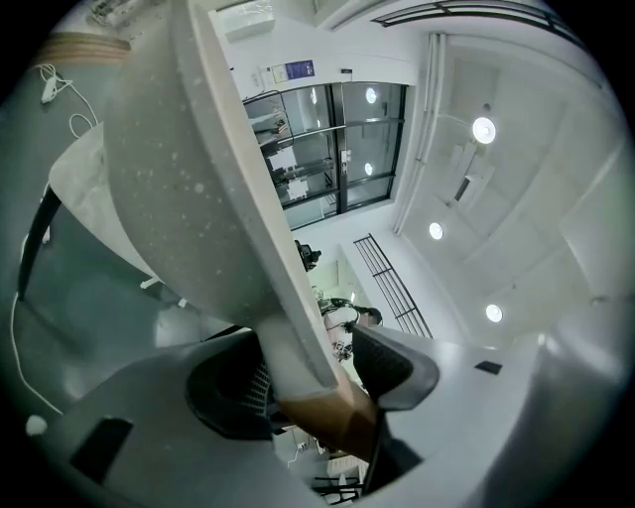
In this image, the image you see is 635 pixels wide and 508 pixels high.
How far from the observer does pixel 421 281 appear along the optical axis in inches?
146.71

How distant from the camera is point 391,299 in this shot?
11.936ft

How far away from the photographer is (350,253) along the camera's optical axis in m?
4.536

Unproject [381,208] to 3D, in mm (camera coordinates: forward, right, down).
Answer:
(4013, 1911, -1305)

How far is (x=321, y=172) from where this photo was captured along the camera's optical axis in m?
2.903

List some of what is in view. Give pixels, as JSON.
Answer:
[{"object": "pan", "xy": [170, 178]}]

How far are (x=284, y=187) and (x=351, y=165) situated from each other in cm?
159.4

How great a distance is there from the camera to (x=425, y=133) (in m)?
2.149

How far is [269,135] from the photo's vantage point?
177.4cm

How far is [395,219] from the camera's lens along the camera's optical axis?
4600mm

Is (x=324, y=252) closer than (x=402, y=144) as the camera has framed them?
No

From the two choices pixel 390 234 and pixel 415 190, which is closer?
pixel 415 190

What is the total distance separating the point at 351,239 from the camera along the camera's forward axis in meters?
4.772

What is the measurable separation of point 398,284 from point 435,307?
1.227 metres

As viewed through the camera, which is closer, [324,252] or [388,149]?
[388,149]

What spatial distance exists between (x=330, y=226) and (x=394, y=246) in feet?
7.174

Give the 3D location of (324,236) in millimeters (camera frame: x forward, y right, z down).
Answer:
(4292, 282, -504)

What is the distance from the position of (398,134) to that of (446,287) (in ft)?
13.700
